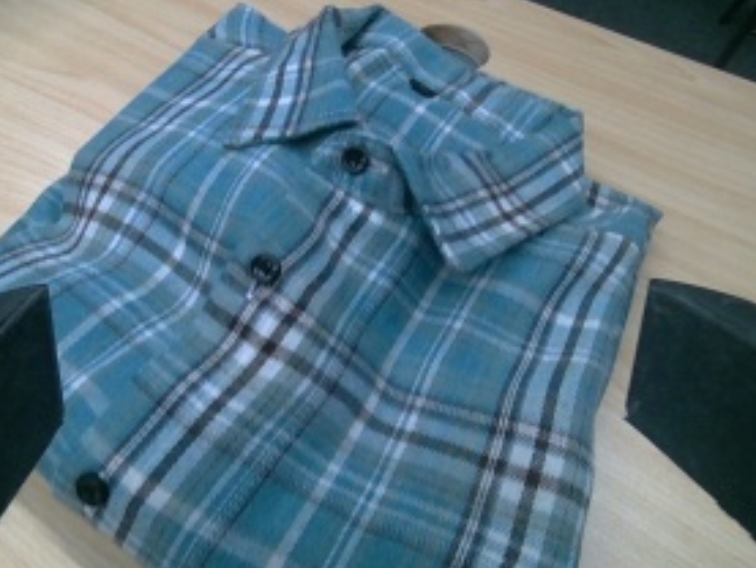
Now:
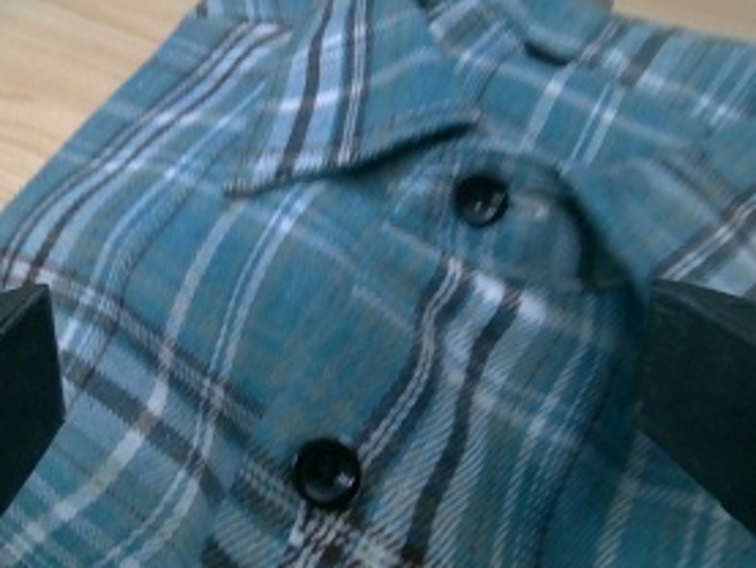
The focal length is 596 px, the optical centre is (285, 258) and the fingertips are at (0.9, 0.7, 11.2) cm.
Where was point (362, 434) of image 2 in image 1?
[284, 255]
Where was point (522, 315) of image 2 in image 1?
[370, 220]
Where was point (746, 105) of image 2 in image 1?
[529, 131]
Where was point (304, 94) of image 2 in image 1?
[272, 97]
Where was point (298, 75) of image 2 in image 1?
[270, 85]
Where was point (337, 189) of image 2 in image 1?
[284, 149]
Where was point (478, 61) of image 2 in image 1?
[380, 88]
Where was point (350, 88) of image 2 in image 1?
[298, 97]
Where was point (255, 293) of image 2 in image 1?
[237, 196]
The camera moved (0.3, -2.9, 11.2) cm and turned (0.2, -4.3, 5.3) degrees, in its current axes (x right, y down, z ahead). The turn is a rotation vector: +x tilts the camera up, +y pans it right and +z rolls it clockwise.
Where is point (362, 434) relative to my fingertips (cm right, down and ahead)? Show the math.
Same point in image 1: (284, 255)
Lens distortion: small
Corrected for the turn = (284, 255) rotated by (-0.2, 4.3, -5.3) degrees = (329, 255)
Disparity in y = 255 - 434 = -179 px
Pixels from centre = 255 - 258 = -3 px
Depth = (focal length * move down - pixels from centre * move ahead) / disparity = (596 * (-2.9) - (-3) * 11.2) / (-179) = (-1728.4 - (-33.6)) / (-179) = -1694.8 / (-179) = 9.5 cm
Right of the camera = (x - centre x) * depth / focal length = (362 - 285) * 9.5 / 596 = 1.2 cm
Down from the camera = (y - centre y) * depth / focal length = (434 - 258) * 9.5 / 596 = 2.8 cm
Offset = (right, down, depth) - fingertips = (1.2, 2.8, 9.5) - (0.9, 0.7, 11.2) = (0.3, 2.1, -1.7) cm
Between the fingers? maybe
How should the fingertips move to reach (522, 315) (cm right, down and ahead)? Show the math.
Same point in image 1: (370, 220)
Lens distortion: small
Corrected for the turn = (370, 220) rotated by (-0.2, 4.3, -5.3) degrees = (412, 212)
Disparity in x = 412 - 522 = -110 px
Pixels from centre = 412 - 285 = 127 px
Depth = (focal length * move right - pixels from centre * move ahead) / disparity = (596 * 0.3 - 127 * 11.2) / (-110) = (178.8 - 1422.4) / (-110) = -1243.6 / (-110) = 11.3 cm
Right of the camera = (x - centre x) * depth / focal length = (522 - 285) * 11.3 / 596 = 4.5 cm
Down from the camera = (y - centre y) * depth / focal length = (315 - 258) * 11.3 / 596 = 1.1 cm
Offset = (right, down, depth) - fingertips = (4.5, 1.1, 11.3) - (0.9, 0.7, 11.2) = (3.6, 0.4, 0.1) cm
Between the fingers? maybe
